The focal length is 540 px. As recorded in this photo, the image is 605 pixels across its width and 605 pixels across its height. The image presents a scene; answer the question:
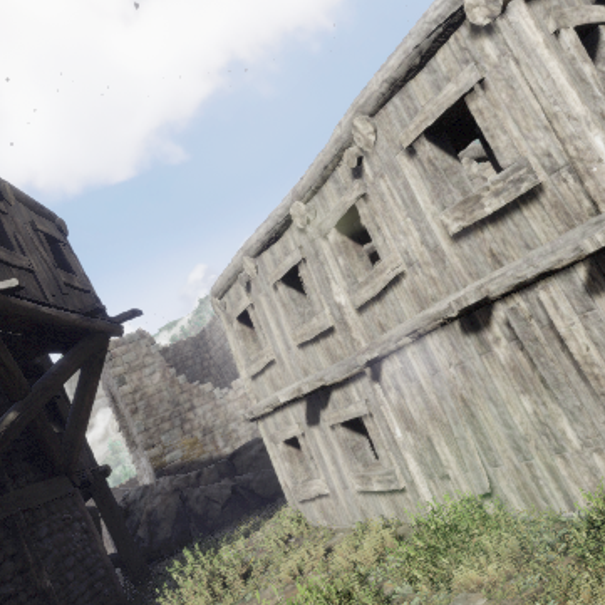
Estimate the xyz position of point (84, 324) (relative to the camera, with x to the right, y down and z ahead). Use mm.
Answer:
(-4213, 401, 11145)

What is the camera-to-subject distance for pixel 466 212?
583cm

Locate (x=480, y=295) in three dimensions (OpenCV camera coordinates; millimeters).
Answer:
(1967, -80, 5699)

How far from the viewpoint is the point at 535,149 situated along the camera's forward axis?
5023 mm

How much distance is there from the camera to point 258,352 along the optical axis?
11218 millimetres

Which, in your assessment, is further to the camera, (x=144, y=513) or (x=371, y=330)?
(x=144, y=513)

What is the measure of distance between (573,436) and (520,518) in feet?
4.94

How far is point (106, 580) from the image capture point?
11978mm

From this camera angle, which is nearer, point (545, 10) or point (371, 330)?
point (545, 10)

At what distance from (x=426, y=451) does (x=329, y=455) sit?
2787 millimetres

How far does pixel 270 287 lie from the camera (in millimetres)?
10294

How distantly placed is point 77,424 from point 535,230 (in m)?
10.7

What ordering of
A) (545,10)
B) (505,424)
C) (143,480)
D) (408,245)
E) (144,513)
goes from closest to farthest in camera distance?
(545,10) → (505,424) → (408,245) → (144,513) → (143,480)

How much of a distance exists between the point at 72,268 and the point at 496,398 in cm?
963

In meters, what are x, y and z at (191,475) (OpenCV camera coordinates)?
(-3.63, 5.82, 18.98)

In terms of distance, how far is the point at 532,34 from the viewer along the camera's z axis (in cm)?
483

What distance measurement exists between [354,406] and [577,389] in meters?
4.00

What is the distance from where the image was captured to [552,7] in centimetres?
508

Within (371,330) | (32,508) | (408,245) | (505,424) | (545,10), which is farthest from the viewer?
(32,508)

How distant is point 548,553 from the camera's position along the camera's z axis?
5.25 meters

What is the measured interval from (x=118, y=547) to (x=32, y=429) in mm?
5250

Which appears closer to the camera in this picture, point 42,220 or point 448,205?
point 448,205

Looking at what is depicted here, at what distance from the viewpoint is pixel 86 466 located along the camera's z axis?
14220 mm
